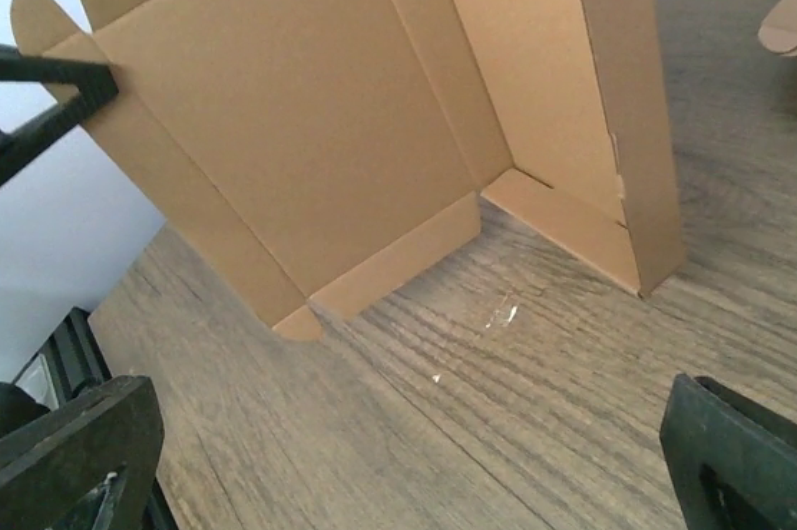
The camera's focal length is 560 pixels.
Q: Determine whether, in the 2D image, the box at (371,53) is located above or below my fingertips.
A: above
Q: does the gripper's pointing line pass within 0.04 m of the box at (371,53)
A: yes
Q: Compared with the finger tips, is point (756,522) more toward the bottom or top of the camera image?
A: bottom
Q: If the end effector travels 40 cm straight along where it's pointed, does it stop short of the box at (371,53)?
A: no
